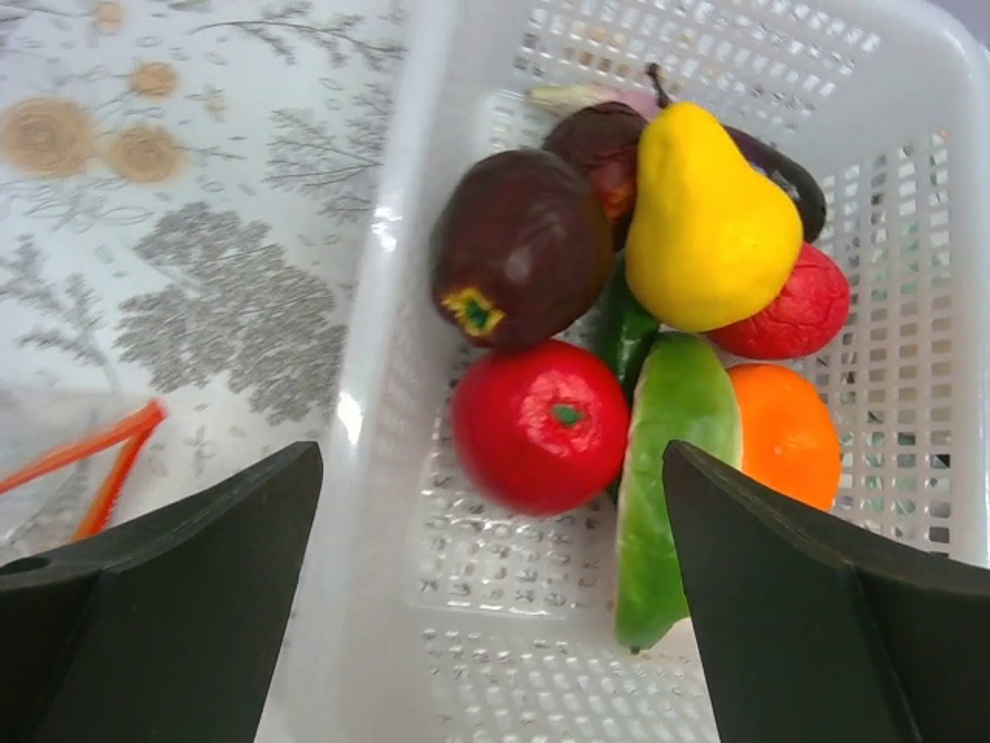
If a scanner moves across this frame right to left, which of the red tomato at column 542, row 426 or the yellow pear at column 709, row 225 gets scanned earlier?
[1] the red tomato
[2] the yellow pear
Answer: 2
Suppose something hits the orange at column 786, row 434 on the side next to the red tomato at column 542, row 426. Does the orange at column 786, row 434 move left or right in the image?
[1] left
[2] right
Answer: 2
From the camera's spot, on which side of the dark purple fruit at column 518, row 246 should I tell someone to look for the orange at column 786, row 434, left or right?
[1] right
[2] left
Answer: 1
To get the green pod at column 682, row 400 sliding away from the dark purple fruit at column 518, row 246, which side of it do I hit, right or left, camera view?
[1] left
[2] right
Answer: 1
